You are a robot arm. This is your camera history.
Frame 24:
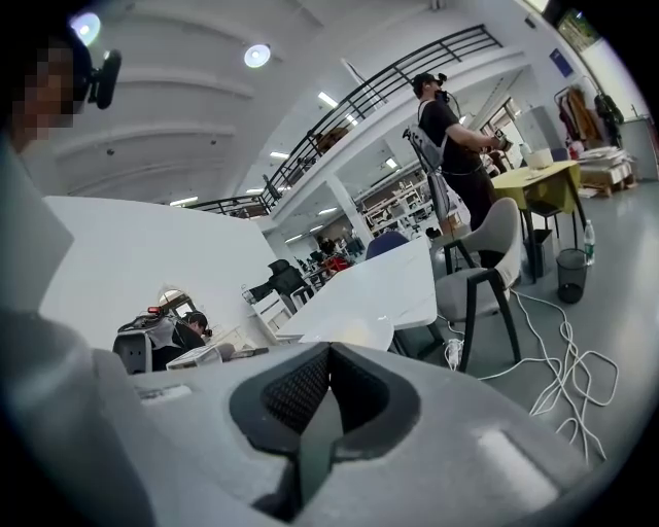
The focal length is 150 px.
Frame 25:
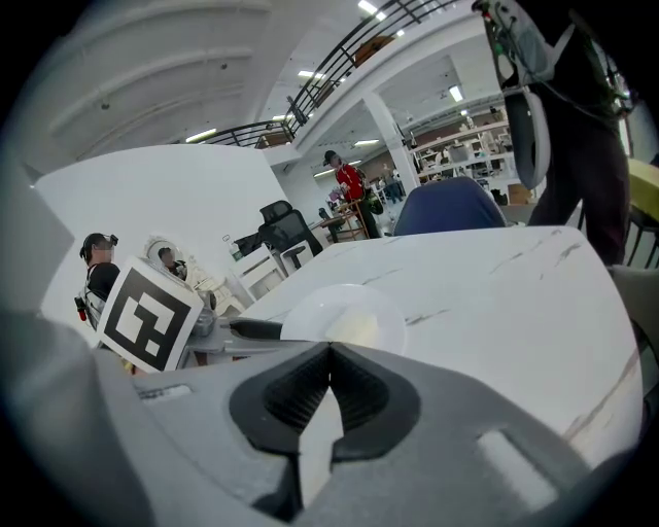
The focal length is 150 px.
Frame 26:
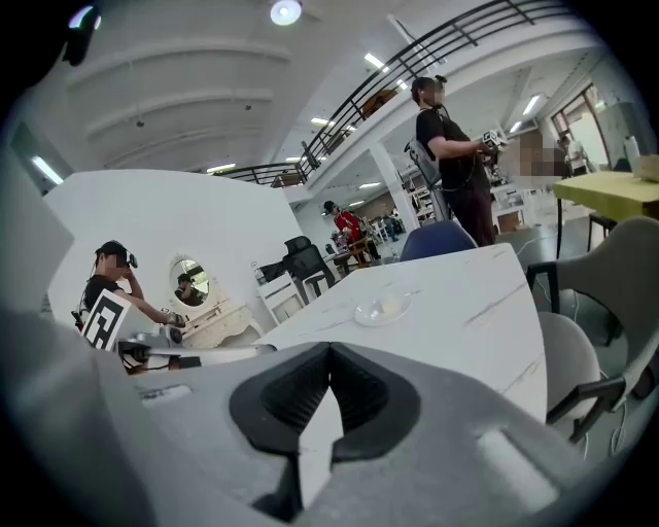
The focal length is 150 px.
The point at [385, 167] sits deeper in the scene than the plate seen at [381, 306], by 2.14m.
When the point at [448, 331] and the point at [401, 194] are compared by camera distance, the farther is the point at [401, 194].
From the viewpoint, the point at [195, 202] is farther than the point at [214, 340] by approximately 0.35m.
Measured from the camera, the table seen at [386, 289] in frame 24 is 0.51m away.
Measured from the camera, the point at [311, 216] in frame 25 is 4.52m away.
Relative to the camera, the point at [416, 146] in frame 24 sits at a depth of 0.94m.
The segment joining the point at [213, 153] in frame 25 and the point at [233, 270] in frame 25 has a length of 1.59m.
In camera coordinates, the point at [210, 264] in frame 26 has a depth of 1.57m.
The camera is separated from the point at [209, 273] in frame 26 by 1.54m.
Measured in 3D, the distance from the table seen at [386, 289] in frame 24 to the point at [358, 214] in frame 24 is 3.03m.
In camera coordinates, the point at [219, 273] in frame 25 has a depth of 1.51m.
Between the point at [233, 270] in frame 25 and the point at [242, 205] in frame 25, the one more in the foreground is the point at [233, 270] in frame 25.
